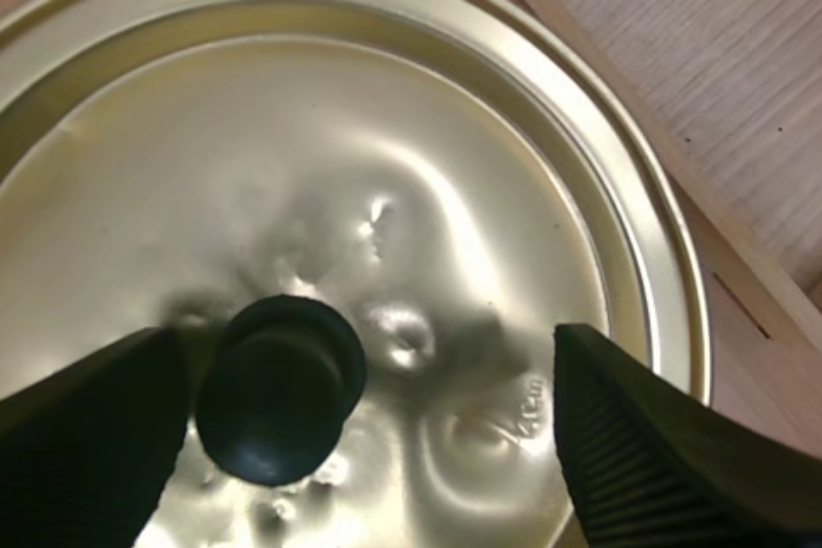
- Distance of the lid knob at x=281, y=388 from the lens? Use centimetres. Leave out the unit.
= 10.0
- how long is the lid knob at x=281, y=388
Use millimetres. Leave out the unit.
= 33
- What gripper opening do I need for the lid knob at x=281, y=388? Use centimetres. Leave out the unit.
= 2.3
